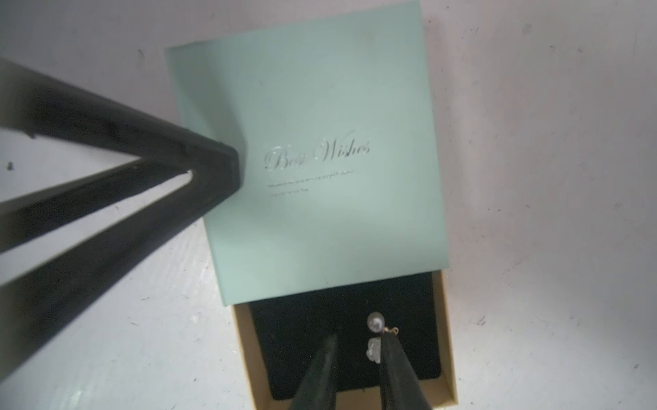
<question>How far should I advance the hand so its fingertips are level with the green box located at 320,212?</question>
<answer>Approximately 0.020 m.</answer>
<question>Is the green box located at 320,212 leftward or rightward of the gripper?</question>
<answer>Pretty sure it's left.</answer>
